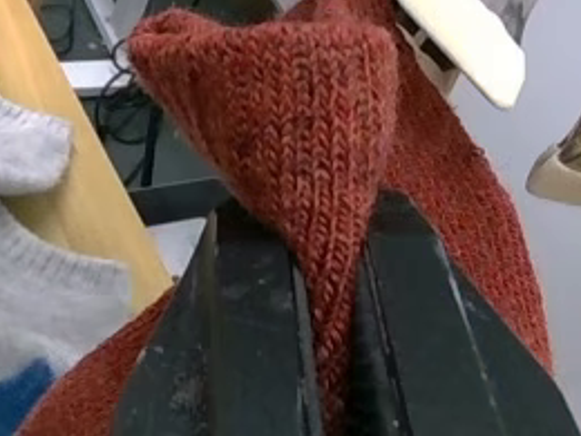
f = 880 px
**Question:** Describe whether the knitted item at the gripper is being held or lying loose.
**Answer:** It is pinched between the gripper's dark fingers.

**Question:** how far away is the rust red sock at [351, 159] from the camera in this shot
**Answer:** approx. 7.8 cm

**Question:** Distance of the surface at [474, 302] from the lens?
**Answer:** approx. 7.5 cm

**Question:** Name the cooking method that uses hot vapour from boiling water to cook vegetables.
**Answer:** Steaming

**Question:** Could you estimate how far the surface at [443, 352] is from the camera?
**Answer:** approx. 6.9 cm

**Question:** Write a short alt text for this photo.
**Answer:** A rust red knitted item is held by a dark gripper, with grey and white knitwear on a wooden surface at the left.

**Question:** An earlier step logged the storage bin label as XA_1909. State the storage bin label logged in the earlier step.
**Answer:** XA_1909

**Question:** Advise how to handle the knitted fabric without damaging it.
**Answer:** Grip gently and avoid snagging the knit.

